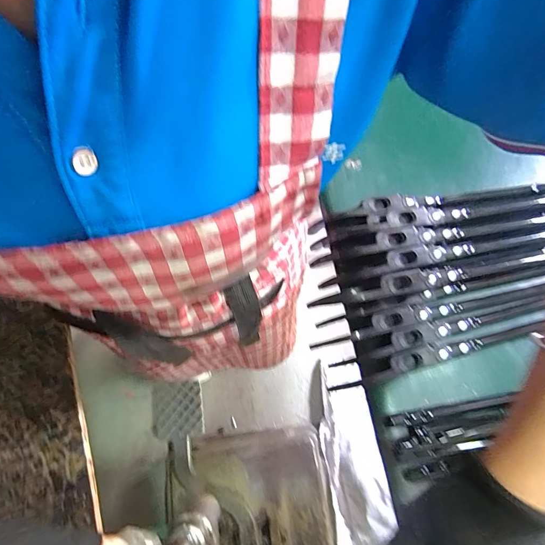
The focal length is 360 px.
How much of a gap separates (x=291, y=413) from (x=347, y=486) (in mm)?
262

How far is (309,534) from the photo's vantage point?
97.9 cm

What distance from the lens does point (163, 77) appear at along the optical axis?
0.140 m

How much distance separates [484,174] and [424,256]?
0.659ft

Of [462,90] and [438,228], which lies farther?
[438,228]

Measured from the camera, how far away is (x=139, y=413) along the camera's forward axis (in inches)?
46.52

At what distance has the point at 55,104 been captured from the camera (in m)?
0.133

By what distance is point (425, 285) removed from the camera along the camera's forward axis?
1.498ft

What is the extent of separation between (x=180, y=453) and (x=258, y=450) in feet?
0.768

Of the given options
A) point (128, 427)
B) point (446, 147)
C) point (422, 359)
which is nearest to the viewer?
point (422, 359)

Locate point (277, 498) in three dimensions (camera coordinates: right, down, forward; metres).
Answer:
(0.015, 0.632, 1.008)

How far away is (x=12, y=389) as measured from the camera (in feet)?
1.649

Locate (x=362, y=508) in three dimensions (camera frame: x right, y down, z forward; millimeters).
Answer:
(252, 661, 1009)

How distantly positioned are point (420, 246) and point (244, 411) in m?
0.905

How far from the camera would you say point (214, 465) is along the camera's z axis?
41.19 inches

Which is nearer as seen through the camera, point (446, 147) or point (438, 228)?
point (438, 228)

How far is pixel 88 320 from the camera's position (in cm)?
39.1

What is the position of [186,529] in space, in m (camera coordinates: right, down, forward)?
(-0.081, 0.243, 0.340)

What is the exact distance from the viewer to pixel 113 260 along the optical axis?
18.6 centimetres

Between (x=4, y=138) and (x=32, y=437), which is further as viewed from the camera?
(x=32, y=437)

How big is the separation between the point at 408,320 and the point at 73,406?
46.9cm

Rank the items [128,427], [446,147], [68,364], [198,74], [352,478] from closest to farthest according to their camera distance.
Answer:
1. [198,74]
2. [68,364]
3. [446,147]
4. [352,478]
5. [128,427]
